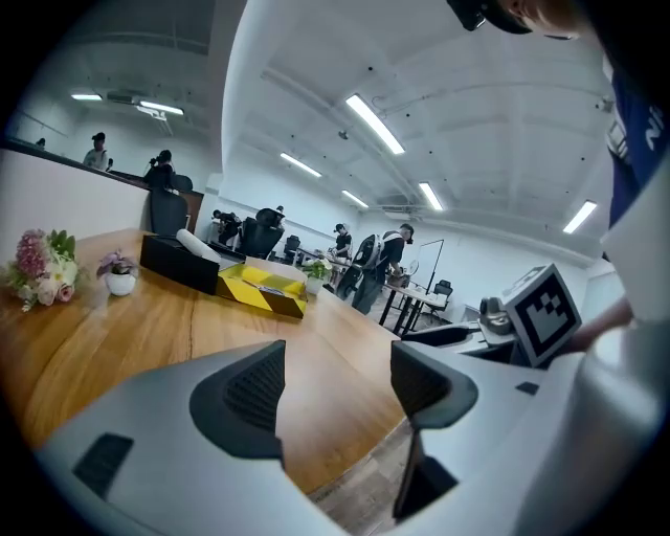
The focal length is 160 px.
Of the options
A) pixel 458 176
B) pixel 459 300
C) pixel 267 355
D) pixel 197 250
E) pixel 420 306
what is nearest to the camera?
pixel 267 355

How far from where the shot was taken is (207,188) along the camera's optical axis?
339.6 centimetres

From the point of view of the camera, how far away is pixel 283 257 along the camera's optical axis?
5.117 meters

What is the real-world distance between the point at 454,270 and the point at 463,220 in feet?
5.164

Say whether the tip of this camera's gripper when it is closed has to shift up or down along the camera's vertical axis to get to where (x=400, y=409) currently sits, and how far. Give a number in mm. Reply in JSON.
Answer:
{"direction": "down", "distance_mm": 161}

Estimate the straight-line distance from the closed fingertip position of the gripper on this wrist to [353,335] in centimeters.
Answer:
31.1

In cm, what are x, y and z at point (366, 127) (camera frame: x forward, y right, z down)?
(245.2, 58.2, -274.8)

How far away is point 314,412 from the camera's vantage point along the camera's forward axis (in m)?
0.150

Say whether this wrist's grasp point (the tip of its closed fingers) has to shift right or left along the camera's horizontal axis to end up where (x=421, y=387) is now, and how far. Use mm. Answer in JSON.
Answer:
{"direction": "right", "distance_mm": 29}

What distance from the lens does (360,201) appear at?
5352mm

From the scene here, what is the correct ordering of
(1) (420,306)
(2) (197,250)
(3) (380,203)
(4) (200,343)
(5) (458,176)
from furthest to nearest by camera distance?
(3) (380,203) > (5) (458,176) > (1) (420,306) > (2) (197,250) > (4) (200,343)

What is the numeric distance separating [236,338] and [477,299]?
4.986 metres

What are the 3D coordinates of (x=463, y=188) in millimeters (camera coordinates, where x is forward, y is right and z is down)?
(3357, 3423, -2151)

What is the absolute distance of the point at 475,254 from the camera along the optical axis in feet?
11.856

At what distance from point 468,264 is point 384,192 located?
3504mm

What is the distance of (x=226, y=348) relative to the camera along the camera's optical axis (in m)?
0.196

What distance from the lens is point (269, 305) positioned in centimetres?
35.9

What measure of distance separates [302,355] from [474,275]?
5.020 m

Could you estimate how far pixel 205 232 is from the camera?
3.671 meters

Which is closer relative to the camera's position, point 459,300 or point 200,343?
point 200,343

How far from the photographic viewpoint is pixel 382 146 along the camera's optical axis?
2937 mm

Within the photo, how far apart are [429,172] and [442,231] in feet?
6.591

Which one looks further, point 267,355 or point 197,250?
point 197,250

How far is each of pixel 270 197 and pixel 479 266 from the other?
20.992 ft

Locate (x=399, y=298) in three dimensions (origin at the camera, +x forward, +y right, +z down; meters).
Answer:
(3.933, 1.628, 0.807)

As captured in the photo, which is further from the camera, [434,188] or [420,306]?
[434,188]

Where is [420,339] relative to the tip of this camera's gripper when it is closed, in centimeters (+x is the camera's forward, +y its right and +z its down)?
(8.7, 11.0, 4.8)
